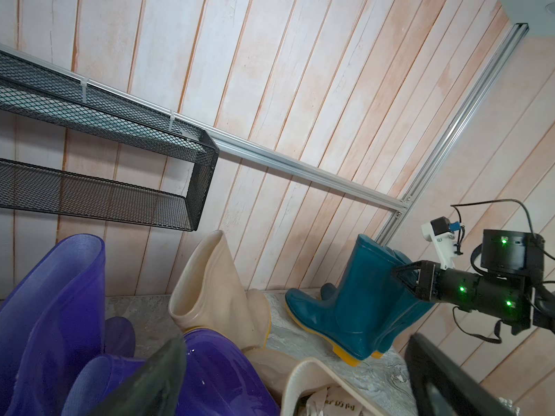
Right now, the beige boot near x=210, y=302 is 251mm from the gripper tips.
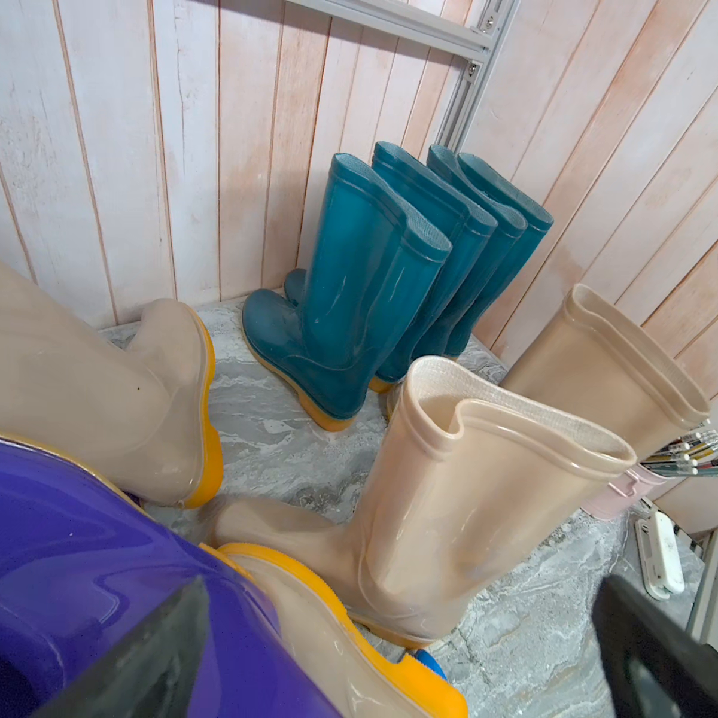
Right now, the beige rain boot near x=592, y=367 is 318mm from the gripper tips.
